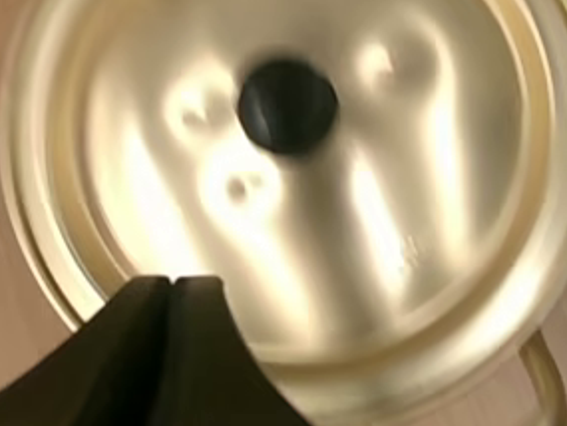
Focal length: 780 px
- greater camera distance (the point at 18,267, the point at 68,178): the point at 18,267
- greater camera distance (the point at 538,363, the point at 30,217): the point at 538,363
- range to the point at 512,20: 214 mm
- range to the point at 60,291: 232 mm
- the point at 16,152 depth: 236 mm
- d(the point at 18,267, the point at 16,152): 84 mm
